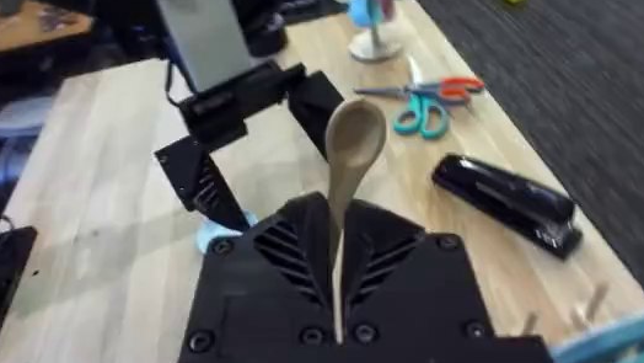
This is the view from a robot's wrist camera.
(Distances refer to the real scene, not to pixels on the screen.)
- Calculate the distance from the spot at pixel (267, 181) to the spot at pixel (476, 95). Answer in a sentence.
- I get 35.0 centimetres.
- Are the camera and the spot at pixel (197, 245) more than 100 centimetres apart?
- no
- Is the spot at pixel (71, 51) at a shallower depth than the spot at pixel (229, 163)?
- no
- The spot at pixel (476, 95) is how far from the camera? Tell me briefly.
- About 69.4 centimetres.
